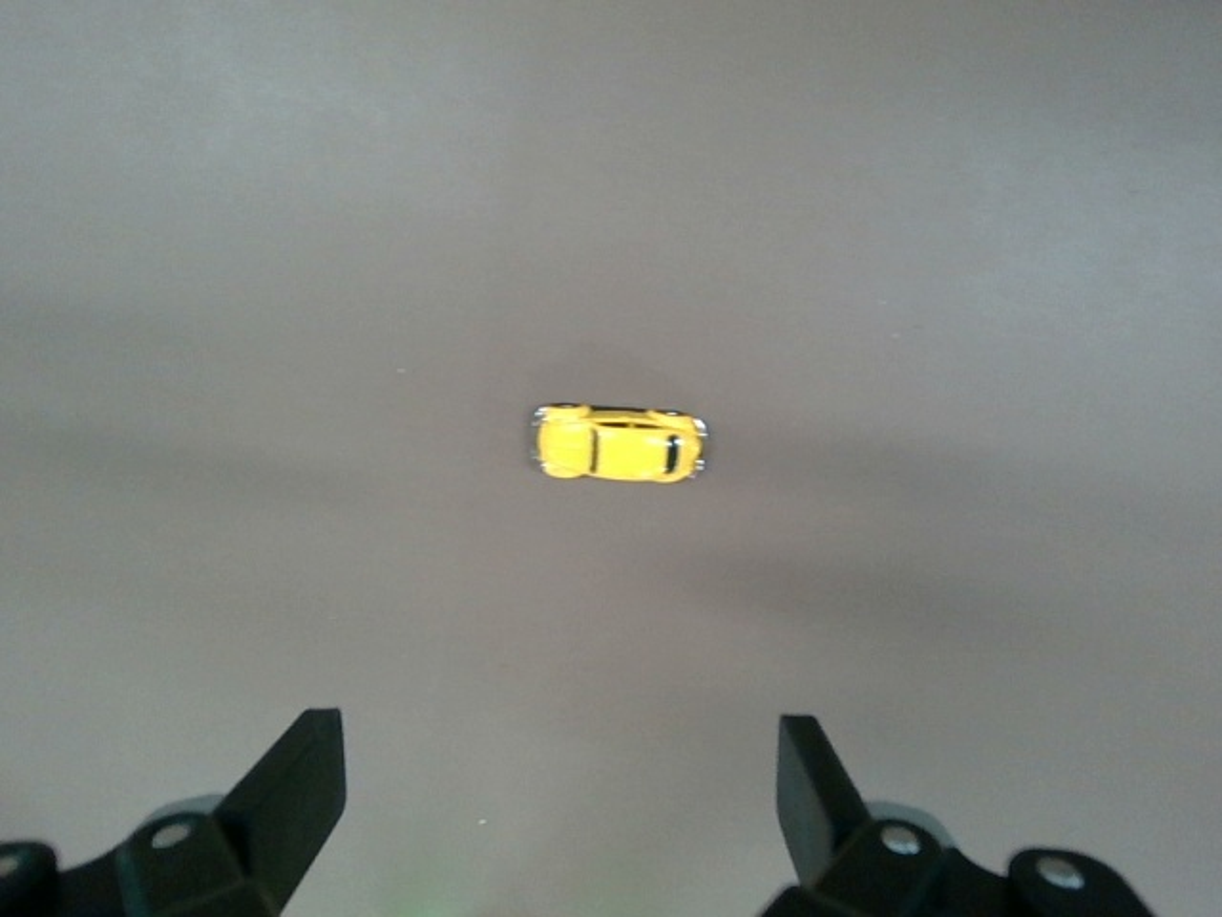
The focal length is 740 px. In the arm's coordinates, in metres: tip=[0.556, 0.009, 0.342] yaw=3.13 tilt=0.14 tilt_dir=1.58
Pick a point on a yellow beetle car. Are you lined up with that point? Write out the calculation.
Yellow beetle car: pixel (583, 440)
Going straight down, the gripper lands at: (592, 432)
Error right in the picture ≈ -0.006 m
Error up in the picture ≈ -0.005 m
Picture right, in the arm's axes = (cos(yaw), sin(yaw)) = (cos(3.13), sin(3.13)) = (-1.000, 0.012)
Picture up, in the arm's axes = (-sin(yaw), cos(yaw)) = (-0.012, -1.000)
Move = error right × picture right + error up × picture up = -0.006 × (-1.000, 0.012) + (-0.005) × (-0.012, -1.000) = (0.006, 0.005) m
New position = tip + move = (0.556, 0.009) + (0.006, 0.005) = (0.562, 0.014) m
Distance to move = √(0.006² + 0.005²) = 0.008 m
Lined up (within 0.02 m)? 0.008 < 0.02, so yes
